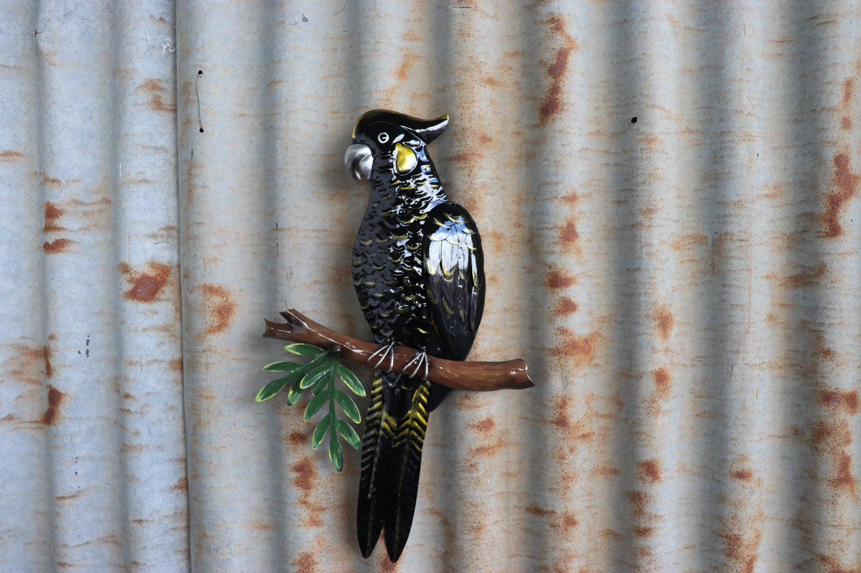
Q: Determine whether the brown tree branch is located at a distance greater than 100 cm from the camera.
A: No.
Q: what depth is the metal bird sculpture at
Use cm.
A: 44.1 cm.
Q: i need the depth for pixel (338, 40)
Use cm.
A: 49.1 cm.
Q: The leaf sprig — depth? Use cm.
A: 46.1 cm.
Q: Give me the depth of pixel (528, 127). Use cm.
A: 48.3 cm.
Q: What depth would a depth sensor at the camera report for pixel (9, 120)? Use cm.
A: 50.9 cm.
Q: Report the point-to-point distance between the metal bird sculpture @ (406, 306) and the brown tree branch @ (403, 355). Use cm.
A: 4.3 cm.
